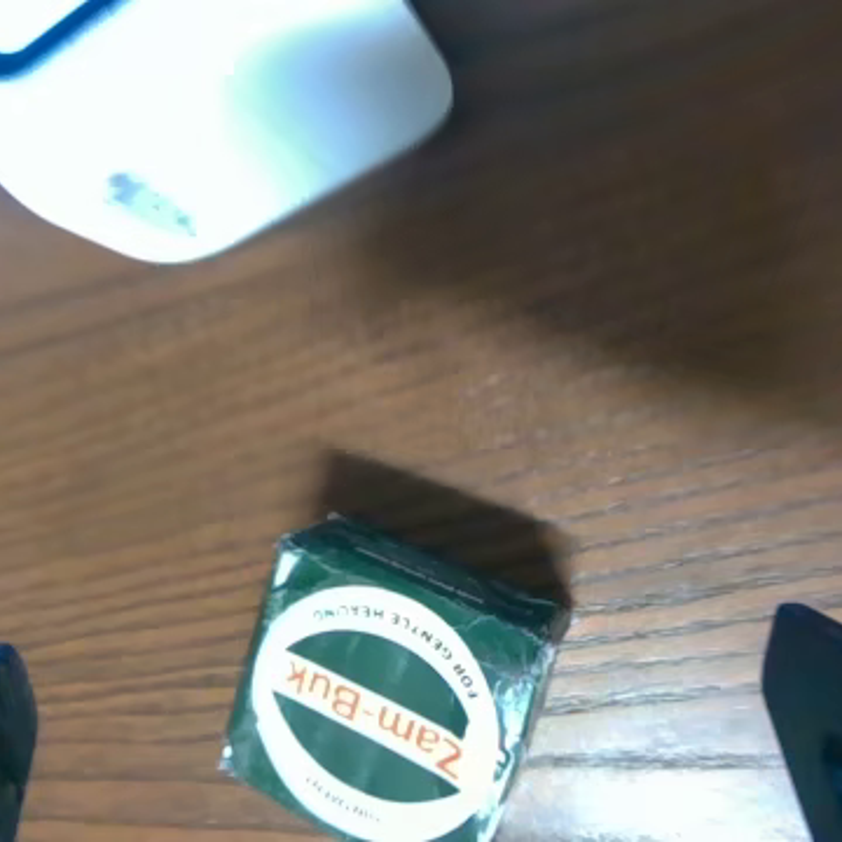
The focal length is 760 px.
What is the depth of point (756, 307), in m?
0.152
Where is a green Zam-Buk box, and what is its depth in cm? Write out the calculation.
Pixel: (401, 653)
Edges: (251, 650), (524, 734)
Size in the image = sqrt((524 - 251)^2 + (734 - 650)^2) = 286 px
Actual size: about 6.2 cm
Depth = focal length * actual size / size in the image = 760 * 6.2 / 286 = 16.5 cm
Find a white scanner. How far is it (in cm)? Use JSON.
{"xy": [167, 118], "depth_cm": 14.1}
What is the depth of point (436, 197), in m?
0.176
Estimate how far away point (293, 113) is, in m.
0.150
